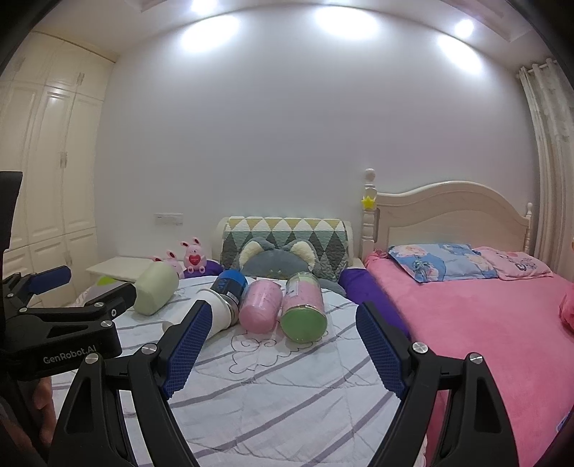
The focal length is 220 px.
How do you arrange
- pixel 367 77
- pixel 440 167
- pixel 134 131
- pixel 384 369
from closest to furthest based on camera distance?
pixel 384 369 → pixel 367 77 → pixel 440 167 → pixel 134 131

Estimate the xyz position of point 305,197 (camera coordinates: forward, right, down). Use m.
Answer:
(1.262, 0.132, -0.284)

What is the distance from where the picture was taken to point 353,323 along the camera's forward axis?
0.338m

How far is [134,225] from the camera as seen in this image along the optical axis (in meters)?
1.461

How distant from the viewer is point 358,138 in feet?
3.720

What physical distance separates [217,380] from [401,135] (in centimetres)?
144.5

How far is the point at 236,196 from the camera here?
4.300ft

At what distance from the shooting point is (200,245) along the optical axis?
101.8 centimetres

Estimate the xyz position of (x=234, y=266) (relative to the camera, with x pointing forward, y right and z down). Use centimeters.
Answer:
(110.0, -24.3, 10.0)

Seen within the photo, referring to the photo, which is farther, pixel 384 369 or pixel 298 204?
pixel 298 204

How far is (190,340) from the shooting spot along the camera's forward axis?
0.089 m

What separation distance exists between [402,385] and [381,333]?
29mm

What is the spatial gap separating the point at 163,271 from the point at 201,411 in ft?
0.995

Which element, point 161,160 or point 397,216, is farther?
point 161,160

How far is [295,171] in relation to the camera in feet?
4.040

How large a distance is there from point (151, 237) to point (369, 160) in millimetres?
1587

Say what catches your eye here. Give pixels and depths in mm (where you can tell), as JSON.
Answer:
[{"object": "pink bed", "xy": [484, 323]}, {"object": "pink cup", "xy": [260, 305], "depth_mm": 315}]

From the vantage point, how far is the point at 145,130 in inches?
49.74
